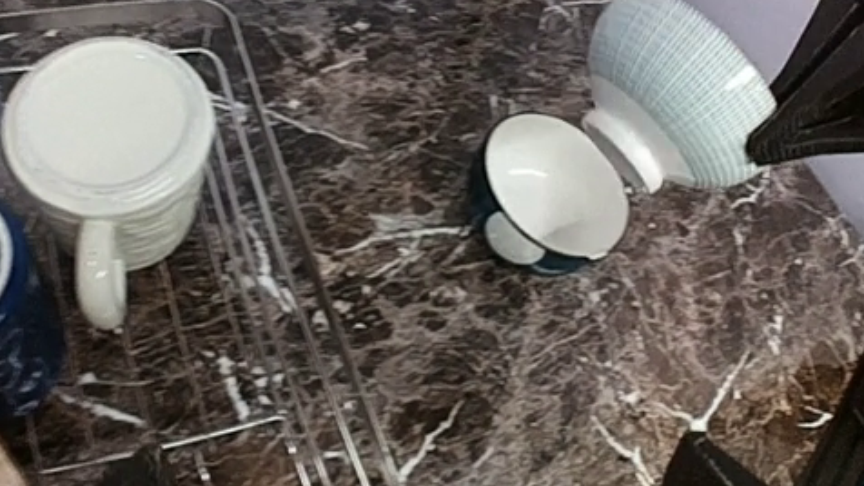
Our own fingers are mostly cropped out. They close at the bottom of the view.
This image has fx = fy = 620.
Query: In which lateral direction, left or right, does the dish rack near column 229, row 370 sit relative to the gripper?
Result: left
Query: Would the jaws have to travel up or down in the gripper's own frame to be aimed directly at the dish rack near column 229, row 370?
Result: down
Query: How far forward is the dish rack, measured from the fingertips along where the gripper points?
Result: about 18.3 cm
